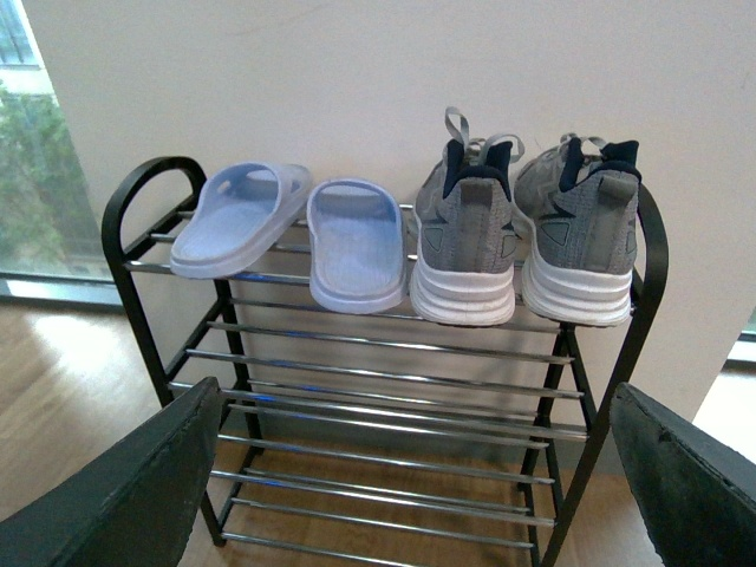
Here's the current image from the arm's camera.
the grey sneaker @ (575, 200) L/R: right
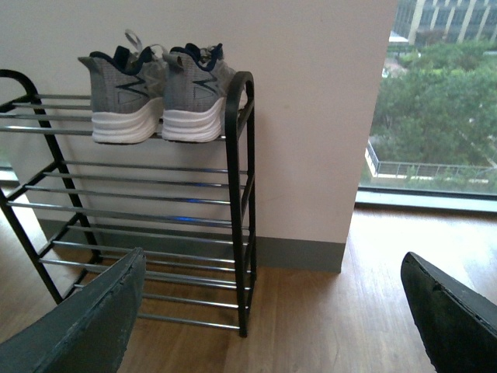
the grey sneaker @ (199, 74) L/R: left
